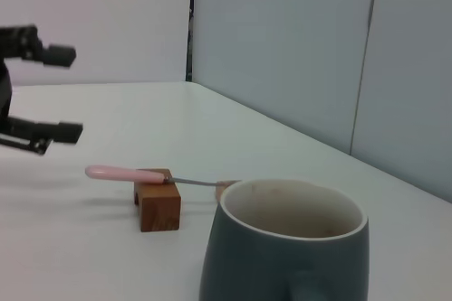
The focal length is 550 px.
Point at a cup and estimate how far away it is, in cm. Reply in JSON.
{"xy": [285, 273], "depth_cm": 25.1}
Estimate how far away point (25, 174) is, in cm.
50.2
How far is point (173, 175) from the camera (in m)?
0.540
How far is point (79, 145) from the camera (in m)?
0.591
